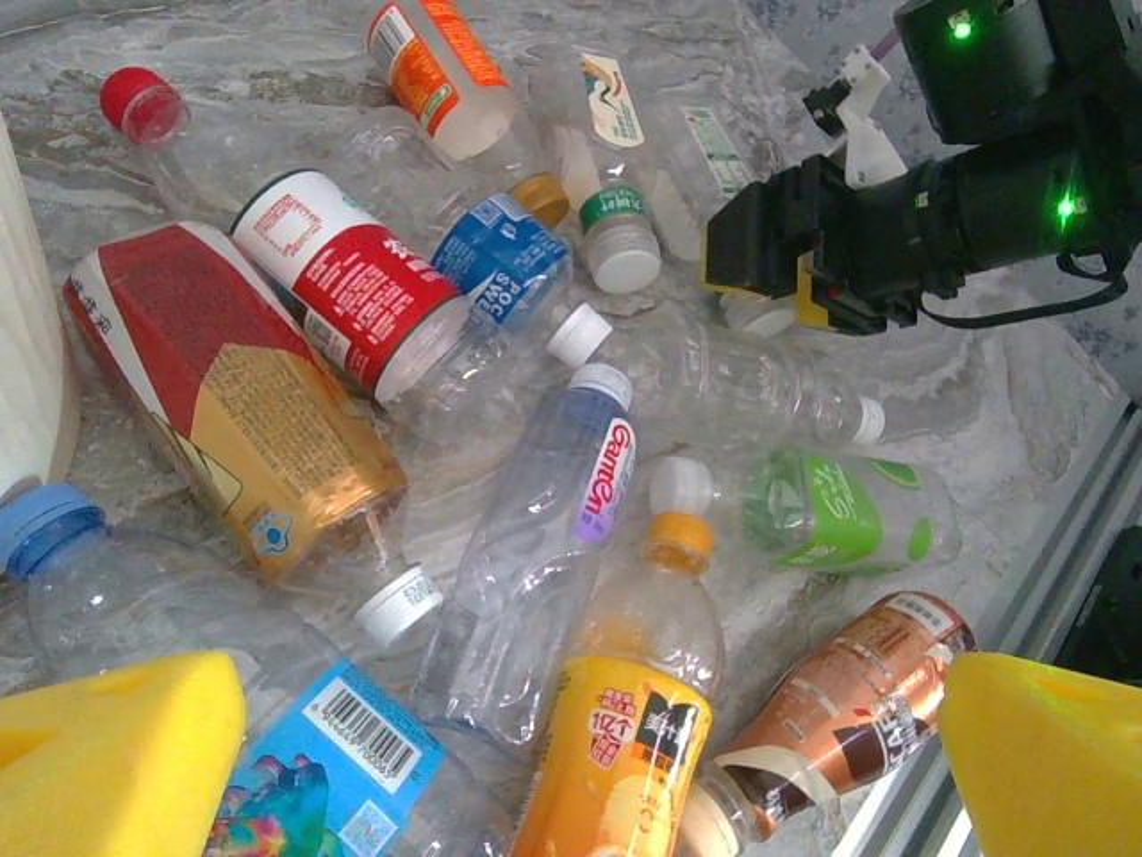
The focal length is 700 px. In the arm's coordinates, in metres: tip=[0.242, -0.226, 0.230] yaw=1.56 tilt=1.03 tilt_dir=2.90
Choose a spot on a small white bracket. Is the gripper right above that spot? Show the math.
Small white bracket: at (864, 111)
Going straight down, the gripper lands at: (423, 779)
Gap right in the picture ~ 0.185 m
Gap up in the picture ~ 0.316 m
Picture right, in the arm's axes = (cos(yaw), sin(yaw)) = (cos(1.56), sin(1.56)) = (0.011, 1.000)
Picture up, in the arm's axes = (-sin(yaw), cos(yaw)) = (-1.000, 0.011)
Move = gap right * picture right + gap up * picture up = 0.185 * (0.011, 1.000) + 0.316 * (-1.000, 0.011) = (-0.314, 0.188) m
New position = tip + move = (0.242, -0.226) + (-0.314, 0.188) = (-0.072, -0.038) m
Distance to move = sqrt((-0.314)**2 + 0.188**2) = 0.366 m
Lined up (within 0.02 m)? 0.366 >= 0.02, so no
